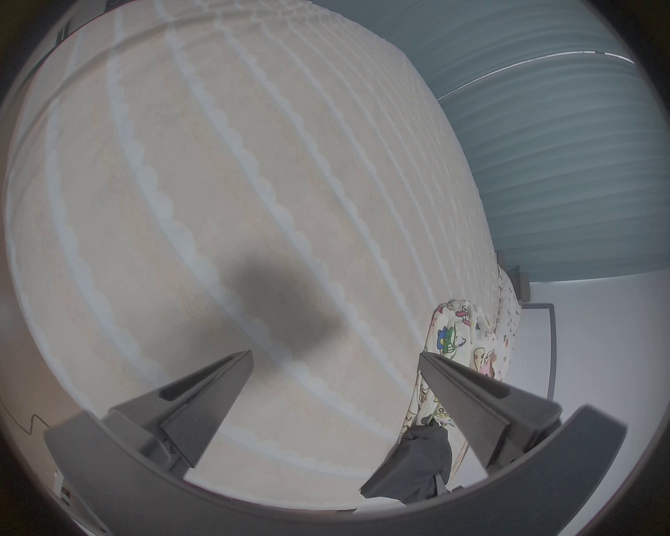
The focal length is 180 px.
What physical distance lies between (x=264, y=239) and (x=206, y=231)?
44 millimetres

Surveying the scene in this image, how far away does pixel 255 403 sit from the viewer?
0.119 meters

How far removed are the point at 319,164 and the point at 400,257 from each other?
15.9 cm

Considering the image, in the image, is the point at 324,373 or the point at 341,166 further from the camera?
the point at 341,166

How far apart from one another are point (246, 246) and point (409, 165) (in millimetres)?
313

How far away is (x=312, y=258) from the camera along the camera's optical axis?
0.162 meters

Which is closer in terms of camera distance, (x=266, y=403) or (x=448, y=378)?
(x=448, y=378)

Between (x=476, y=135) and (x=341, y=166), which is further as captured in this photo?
(x=476, y=135)

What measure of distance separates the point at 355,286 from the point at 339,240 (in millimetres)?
51

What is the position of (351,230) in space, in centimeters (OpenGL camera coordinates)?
(1.9, 4.1, -19.2)

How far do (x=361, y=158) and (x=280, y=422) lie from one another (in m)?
0.305

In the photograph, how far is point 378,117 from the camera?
0.253 m

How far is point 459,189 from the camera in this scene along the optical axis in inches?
20.29

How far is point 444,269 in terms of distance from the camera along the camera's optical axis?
344 millimetres

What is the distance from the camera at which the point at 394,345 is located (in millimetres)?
227

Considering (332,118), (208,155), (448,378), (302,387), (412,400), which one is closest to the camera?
(448,378)

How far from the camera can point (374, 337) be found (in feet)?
0.668

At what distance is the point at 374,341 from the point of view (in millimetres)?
203

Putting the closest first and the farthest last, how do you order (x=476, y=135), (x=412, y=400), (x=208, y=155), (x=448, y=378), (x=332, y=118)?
1. (x=448, y=378)
2. (x=208, y=155)
3. (x=332, y=118)
4. (x=412, y=400)
5. (x=476, y=135)

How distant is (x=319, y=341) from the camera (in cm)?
16.0

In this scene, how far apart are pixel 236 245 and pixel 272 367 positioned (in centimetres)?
10.0

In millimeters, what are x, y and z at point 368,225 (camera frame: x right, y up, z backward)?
(41, 50, -209)

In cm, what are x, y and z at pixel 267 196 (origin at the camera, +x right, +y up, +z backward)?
(-5.5, 5.9, -14.0)
